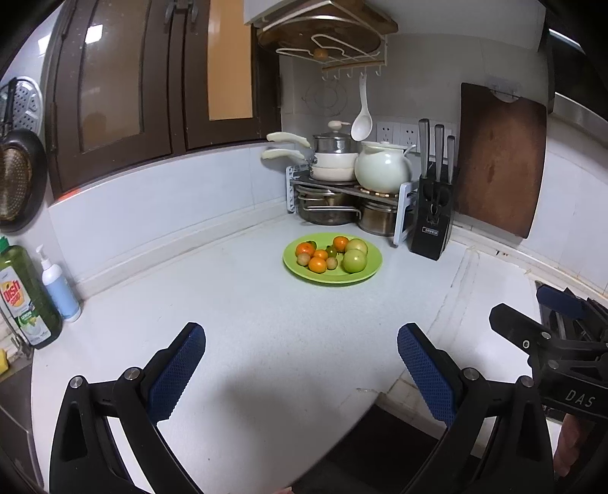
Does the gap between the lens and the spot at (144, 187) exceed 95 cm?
No.
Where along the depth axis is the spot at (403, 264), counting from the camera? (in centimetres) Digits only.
51.0
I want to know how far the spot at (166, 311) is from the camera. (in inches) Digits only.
15.1
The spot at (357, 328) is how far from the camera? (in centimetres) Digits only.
35.2
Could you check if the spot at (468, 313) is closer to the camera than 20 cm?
No.
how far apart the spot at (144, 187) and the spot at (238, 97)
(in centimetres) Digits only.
41.7
